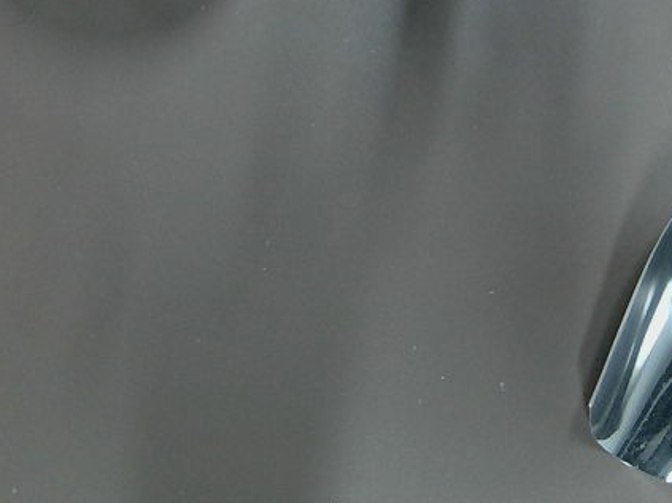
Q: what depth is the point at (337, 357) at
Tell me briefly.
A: 34 cm, roughly.
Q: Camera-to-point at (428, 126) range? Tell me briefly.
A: Approximately 34 cm.
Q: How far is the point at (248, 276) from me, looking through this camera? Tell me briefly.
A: Roughly 34 cm.
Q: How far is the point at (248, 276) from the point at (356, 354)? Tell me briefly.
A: Just about 6 cm.
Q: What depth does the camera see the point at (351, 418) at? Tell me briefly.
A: Roughly 33 cm from the viewpoint.
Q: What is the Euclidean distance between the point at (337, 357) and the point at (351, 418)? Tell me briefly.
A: My estimate is 3 cm.
